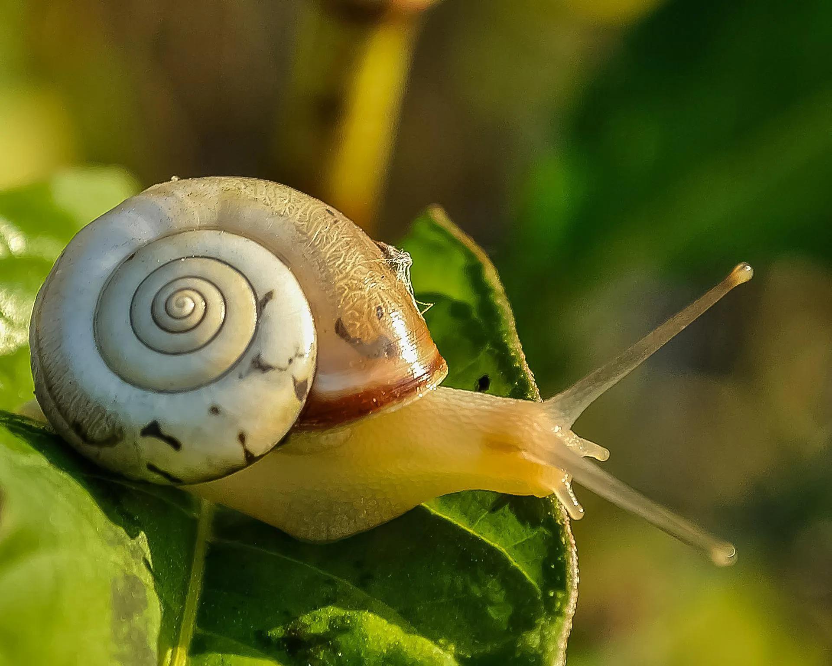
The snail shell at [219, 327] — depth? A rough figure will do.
41 mm or so.
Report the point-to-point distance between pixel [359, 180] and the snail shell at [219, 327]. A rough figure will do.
Approximately 20 mm.
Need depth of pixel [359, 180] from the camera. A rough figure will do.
Its depth is about 60 mm.
